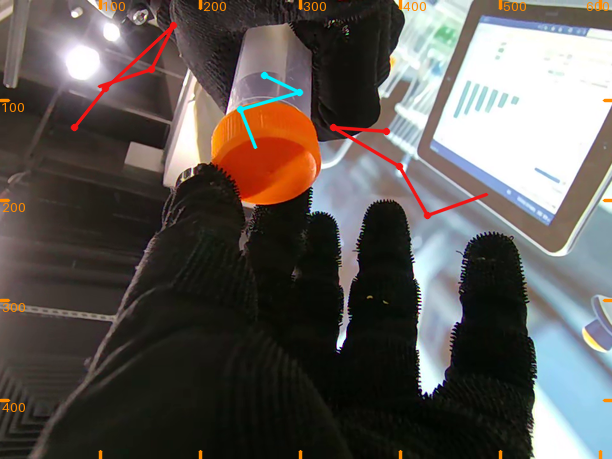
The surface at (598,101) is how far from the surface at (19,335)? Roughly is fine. Around 301 centimeters.
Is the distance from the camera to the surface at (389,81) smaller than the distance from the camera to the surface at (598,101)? Nope.
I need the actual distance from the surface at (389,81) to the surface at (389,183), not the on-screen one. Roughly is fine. Around 30 centimeters.
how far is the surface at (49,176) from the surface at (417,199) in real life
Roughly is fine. Around 374 centimeters.
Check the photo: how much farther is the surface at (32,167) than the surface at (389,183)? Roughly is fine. Around 231 centimeters.
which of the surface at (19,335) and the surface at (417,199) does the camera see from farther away The surface at (19,335).
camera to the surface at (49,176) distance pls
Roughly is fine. Around 328 centimeters.
